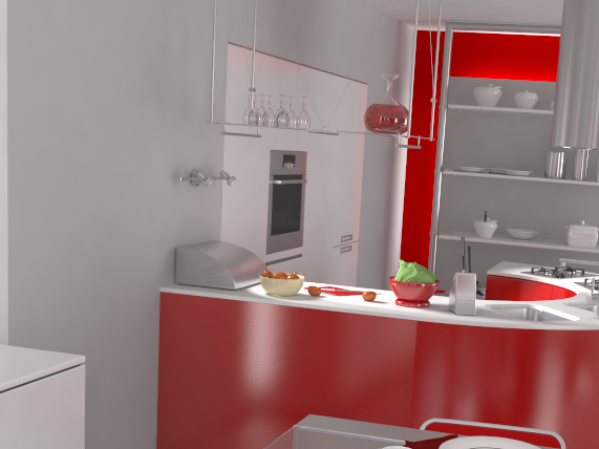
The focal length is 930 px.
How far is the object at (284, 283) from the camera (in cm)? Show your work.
Endpoints: (260, 282), (303, 284)
Physical span ≈ 19.6 cm
Span in pixels = √((303 − 260)² + (284 − 282)²) = 43 px
Depth = focal length × physical span / span in pixels = 930 × 19.6 / 43 = 423.9 cm
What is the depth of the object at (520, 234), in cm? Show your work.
Endpoints: (506, 230), (537, 232)
Physical span ≈ 25.7 cm
Span in pixels = √((537 − 506)² + (232 − 230)²) = 31 px
Depth = focal length × physical span / span in pixels = 930 × 25.7 / 31 = 771.0 cm
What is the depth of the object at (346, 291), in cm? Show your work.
Endpoints: (321, 291), (366, 291)
Physical span ≈ 21.6 cm
Span in pixels = 366 − 321 = 45 px
Depth = focal length × physical span / span in pixels = 930 × 21.6 / 45 = 446.4 cm
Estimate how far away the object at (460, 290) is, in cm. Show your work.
Endpoints: (462, 271), (462, 315)
Physical span ≈ 19.2 cm
Span in pixels = 315 − 271 = 44 px
Depth = focal length × physical span / span in pixels = 930 × 19.2 / 44 = 405.8 cm
